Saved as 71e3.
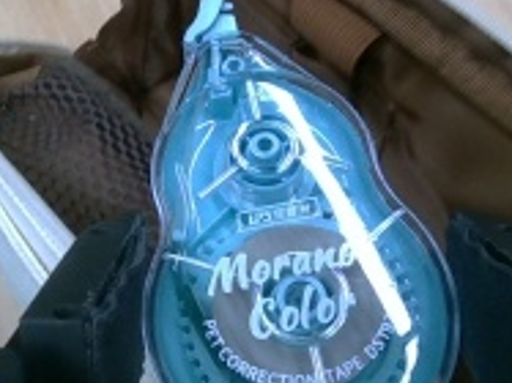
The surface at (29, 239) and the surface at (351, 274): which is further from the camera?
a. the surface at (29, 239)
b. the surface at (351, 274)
a
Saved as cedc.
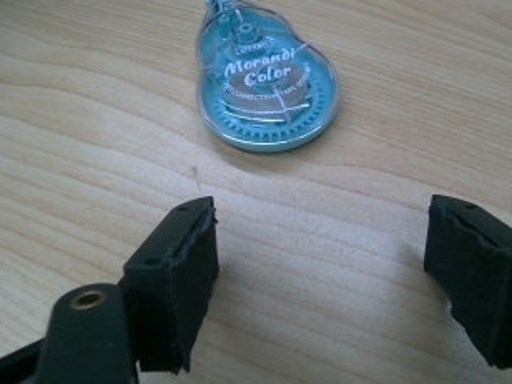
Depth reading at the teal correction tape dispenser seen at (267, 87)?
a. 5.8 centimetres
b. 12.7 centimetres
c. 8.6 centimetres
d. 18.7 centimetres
b
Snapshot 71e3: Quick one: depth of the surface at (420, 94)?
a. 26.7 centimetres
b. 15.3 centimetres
b
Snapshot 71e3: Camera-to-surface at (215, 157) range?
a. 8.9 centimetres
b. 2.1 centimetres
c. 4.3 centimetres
a
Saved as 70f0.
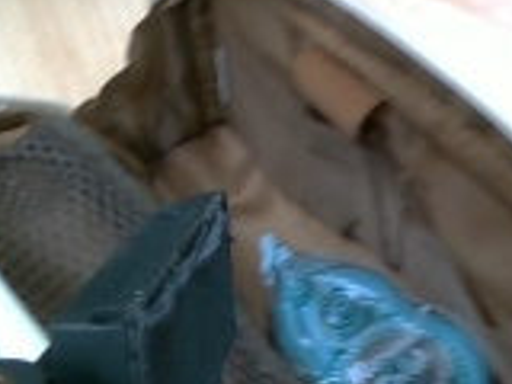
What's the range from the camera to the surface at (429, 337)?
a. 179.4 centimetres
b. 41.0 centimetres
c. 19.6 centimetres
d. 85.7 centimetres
c
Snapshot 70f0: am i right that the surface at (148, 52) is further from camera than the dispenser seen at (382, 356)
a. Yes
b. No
a
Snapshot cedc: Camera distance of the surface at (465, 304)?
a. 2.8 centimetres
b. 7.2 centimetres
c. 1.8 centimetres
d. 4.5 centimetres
b
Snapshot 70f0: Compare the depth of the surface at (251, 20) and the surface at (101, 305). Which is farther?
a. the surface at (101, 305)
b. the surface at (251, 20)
b
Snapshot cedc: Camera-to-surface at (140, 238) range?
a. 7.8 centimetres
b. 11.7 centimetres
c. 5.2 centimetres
b
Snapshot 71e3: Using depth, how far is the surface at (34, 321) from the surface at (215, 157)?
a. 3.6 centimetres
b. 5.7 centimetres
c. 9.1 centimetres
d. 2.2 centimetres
a
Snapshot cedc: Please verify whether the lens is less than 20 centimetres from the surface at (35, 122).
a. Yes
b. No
a
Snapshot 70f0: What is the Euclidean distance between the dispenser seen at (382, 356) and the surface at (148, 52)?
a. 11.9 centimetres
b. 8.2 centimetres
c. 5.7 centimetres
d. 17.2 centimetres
a
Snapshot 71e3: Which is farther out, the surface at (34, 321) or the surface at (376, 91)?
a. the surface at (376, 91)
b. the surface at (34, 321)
a
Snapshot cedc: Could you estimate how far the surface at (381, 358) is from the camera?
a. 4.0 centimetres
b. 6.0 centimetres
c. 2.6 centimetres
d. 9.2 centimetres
d
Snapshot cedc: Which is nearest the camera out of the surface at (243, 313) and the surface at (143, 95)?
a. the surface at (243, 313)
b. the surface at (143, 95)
a
